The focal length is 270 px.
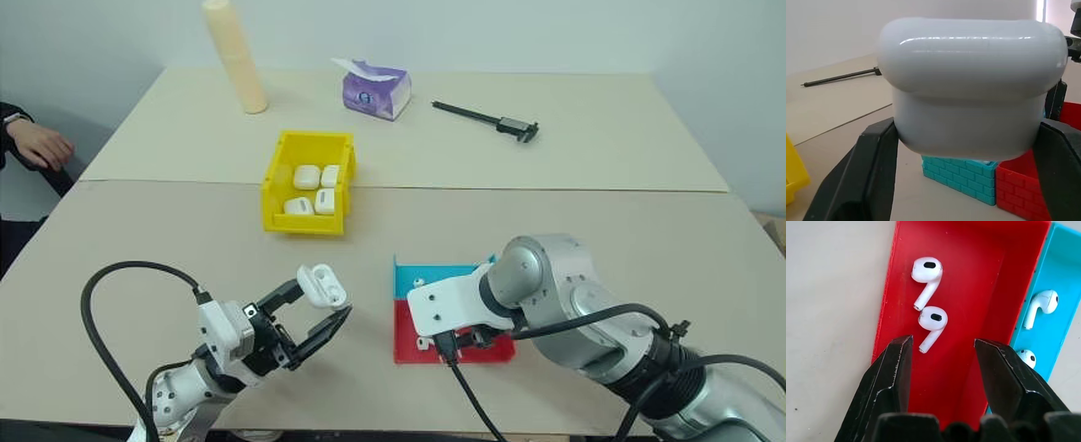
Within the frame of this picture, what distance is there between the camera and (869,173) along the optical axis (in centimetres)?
6.6

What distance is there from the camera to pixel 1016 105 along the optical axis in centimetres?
8.2

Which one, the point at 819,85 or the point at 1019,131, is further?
the point at 819,85

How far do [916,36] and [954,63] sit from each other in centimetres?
1.3

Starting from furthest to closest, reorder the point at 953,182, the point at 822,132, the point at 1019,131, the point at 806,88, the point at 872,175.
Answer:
1. the point at 806,88
2. the point at 822,132
3. the point at 953,182
4. the point at 1019,131
5. the point at 872,175

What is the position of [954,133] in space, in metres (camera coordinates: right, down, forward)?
(0.007, 0.008, 0.089)

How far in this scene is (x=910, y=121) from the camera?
0.09 meters

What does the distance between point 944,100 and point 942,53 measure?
18 mm

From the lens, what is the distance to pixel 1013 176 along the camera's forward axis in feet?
0.58

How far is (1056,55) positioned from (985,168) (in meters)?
0.13

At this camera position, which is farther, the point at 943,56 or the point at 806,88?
the point at 806,88

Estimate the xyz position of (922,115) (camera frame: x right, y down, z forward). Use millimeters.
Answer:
(-4, 2, 87)

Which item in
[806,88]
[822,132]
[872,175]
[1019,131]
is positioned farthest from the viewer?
[806,88]

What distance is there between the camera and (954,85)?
7.4cm

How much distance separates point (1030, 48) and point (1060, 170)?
0.116ft

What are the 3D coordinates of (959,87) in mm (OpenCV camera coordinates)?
(7, -6, 74)

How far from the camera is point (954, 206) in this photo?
0.20 metres

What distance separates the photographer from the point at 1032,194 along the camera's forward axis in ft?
0.56

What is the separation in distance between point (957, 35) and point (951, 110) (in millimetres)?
24

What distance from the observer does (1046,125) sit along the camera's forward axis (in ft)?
0.29

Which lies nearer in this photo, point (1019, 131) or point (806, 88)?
point (1019, 131)

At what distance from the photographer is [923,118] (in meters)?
0.09
